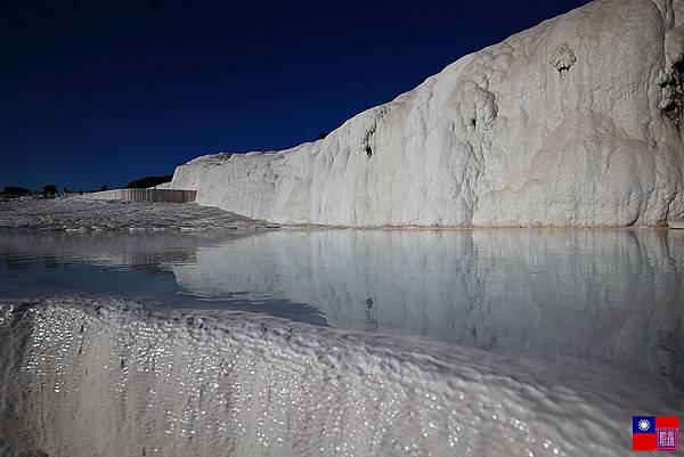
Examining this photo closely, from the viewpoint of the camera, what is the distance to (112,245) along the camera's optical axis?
219 inches

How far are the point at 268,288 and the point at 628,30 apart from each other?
8850 millimetres

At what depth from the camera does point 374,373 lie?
1.10 metres

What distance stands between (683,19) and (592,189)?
346 cm

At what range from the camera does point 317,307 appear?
1795 mm

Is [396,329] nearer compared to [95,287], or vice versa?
[396,329]

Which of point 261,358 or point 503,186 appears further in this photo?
point 503,186

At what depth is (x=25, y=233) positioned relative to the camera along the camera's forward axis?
8758 mm

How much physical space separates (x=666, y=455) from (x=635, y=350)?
0.51 metres

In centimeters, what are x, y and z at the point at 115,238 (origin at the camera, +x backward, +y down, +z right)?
(-719, 18, -392)

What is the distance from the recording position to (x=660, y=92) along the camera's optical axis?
750cm

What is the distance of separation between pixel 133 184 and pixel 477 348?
55.9 metres

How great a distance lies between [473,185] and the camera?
31.5 ft

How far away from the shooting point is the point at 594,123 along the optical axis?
793cm

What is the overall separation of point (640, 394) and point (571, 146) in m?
8.26

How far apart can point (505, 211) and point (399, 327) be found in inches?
322

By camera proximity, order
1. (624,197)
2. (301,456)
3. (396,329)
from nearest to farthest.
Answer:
(301,456)
(396,329)
(624,197)

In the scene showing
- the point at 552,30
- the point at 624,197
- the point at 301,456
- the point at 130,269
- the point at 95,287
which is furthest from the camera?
the point at 552,30

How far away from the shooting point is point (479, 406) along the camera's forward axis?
3.03 ft

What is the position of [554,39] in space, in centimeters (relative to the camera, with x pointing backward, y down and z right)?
(-868, -396, 445)

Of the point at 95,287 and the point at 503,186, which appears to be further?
the point at 503,186

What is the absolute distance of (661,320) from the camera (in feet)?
4.71

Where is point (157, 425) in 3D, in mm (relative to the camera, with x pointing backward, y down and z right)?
(-1380, 656, -613)
